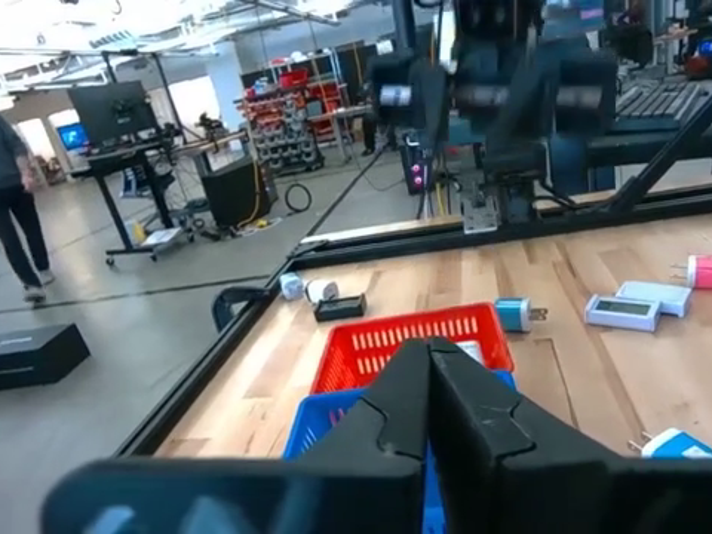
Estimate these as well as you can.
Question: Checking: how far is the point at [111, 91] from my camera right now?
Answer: Roughly 3.489 m.

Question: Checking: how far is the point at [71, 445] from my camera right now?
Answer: Roughly 1.864 m.

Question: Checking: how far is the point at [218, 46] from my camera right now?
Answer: Roughly 4.440 m.

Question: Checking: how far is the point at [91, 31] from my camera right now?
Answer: Roughly 4.265 m.

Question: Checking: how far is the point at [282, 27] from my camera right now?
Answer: Roughly 4.423 m.

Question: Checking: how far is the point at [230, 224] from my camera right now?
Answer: Roughly 3.991 m.

